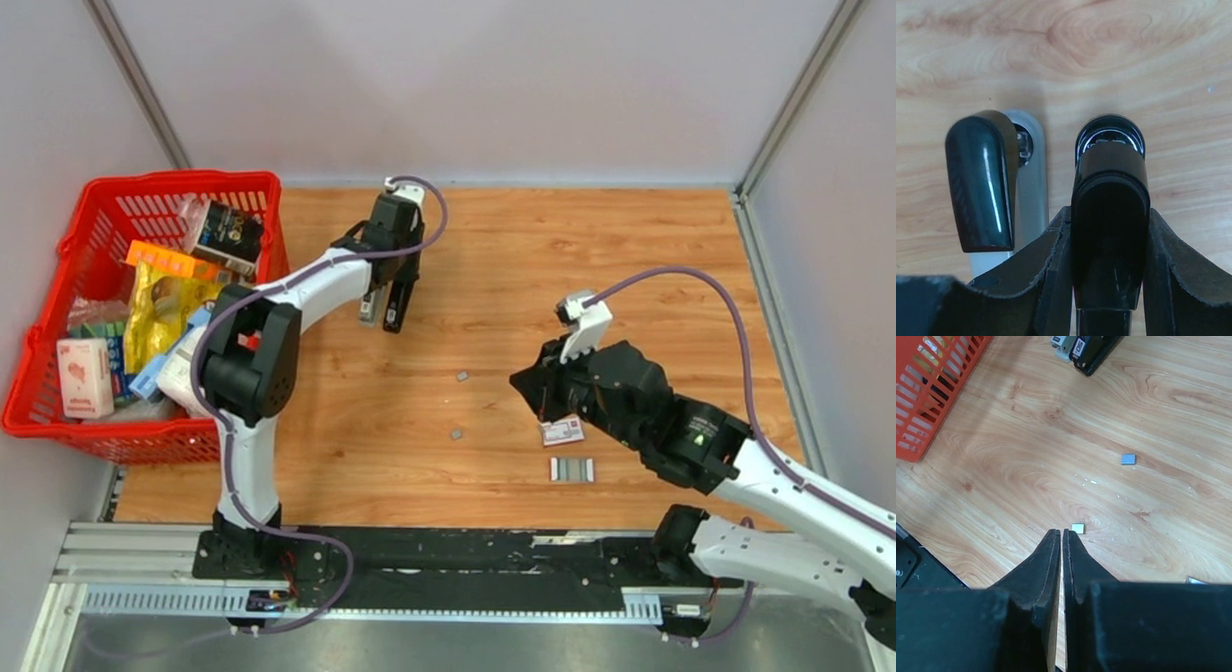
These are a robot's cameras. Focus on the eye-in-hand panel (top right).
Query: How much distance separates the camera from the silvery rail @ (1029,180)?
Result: 0.209 m
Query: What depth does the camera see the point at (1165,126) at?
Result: 0.201 m
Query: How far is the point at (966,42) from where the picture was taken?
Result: 0.219 m
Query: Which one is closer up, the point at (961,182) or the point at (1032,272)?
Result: The point at (1032,272)
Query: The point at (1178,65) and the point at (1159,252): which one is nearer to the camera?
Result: The point at (1159,252)
